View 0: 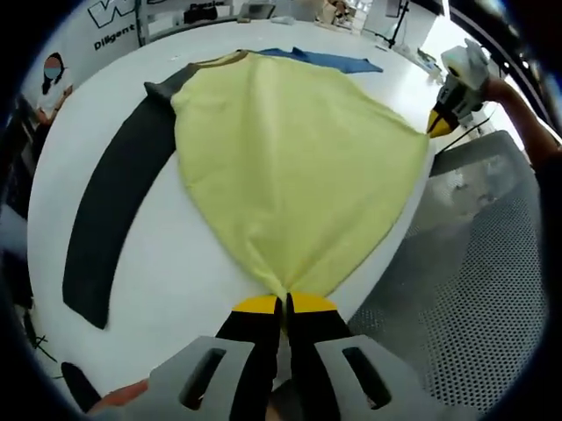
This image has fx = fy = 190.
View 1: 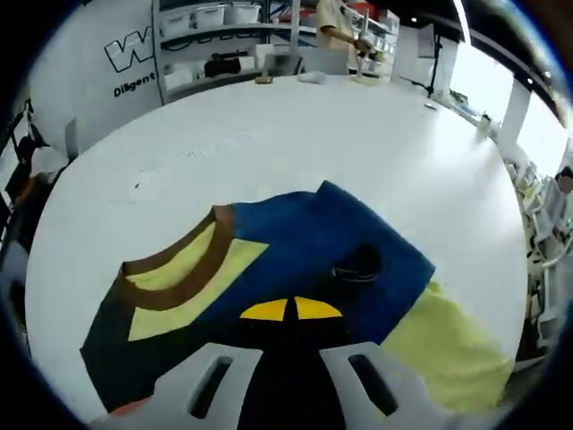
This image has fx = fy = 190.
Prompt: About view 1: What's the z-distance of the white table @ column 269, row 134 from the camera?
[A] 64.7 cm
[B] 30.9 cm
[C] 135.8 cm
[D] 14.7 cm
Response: B

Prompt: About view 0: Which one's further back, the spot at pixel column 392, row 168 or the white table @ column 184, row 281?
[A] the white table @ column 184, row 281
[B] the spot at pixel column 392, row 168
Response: B

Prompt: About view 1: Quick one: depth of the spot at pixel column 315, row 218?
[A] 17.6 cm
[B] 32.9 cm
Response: A

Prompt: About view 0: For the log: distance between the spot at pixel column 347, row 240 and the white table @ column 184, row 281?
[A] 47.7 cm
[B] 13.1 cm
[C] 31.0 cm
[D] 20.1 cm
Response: B

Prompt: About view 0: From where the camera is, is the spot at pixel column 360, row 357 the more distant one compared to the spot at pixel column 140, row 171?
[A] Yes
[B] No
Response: B

